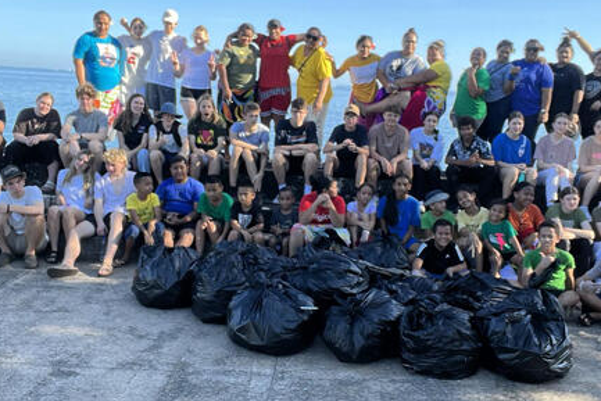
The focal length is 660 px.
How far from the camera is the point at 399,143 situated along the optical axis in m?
8.19

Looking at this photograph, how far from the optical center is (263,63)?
366 inches

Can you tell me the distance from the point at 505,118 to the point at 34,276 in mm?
6238

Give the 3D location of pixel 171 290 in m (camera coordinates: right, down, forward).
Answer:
(-1.11, 0.78, 5.70)

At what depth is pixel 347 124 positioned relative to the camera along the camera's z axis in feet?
27.1

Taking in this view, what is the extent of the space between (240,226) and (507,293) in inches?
121

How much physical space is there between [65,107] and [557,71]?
2743cm

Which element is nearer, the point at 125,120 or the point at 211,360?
the point at 211,360

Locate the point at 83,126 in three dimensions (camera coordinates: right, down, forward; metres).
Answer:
(-2.77, -0.93, 8.59)

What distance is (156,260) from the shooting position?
586cm

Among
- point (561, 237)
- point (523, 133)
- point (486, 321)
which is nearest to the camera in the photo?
point (486, 321)

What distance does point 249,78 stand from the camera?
30.4ft

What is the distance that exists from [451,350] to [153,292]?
2646 millimetres

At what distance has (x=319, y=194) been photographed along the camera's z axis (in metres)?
7.17

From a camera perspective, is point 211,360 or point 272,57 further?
point 272,57

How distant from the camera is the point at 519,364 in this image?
4.40 meters

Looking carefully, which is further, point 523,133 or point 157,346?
point 523,133

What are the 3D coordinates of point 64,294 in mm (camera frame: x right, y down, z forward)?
(-2155, 866, 6050)

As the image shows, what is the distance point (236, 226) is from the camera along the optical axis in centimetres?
715

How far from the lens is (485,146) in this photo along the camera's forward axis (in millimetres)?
8126

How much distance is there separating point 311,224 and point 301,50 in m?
3.18

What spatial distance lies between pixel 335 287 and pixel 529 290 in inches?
58.2

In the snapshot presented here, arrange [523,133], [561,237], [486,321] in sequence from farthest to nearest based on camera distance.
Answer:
[523,133], [561,237], [486,321]
